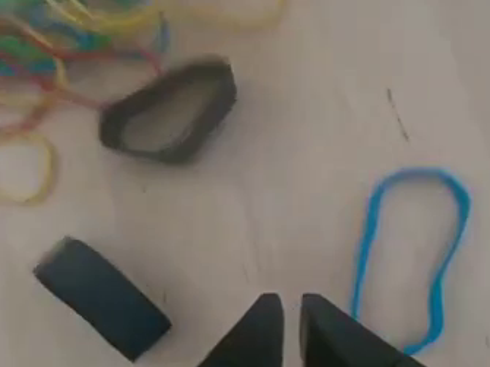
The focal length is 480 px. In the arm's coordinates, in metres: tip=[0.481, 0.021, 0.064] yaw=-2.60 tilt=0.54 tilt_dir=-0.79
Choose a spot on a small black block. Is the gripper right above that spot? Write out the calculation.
Small black block: at (79, 275)
Spot straight below the gripper: (293, 323)
Gap right in the picture: about -0.075 m
Gap up in the picture: about 0.017 m
Picture right, in the arm's axes = (cos(yaw), sin(yaw)) = (cos(-2.60), sin(-2.60)) = (-0.857, -0.516)
Picture up, in the arm's axes = (-sin(yaw), cos(yaw)) = (0.516, -0.857)
Move = gap right * picture right + gap up * picture up = -0.075 * (-0.857, -0.516) + 0.017 * (0.516, -0.857) = (0.073, 0.024) m
Target = tip + move = (0.481, 0.021) + (0.073, 0.024) = (0.554, 0.045) m
Distance to move = sqrt(0.073^2 + 0.024^2) = 0.077 m
Lined up (within 0.02 m)? 0.077 >= 0.02, so no
